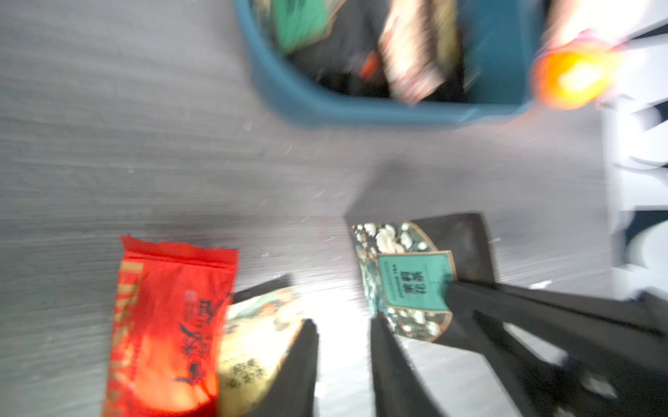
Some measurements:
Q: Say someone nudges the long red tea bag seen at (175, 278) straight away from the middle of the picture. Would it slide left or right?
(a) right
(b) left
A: b
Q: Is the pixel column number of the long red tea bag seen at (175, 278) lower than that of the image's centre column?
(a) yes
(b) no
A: a
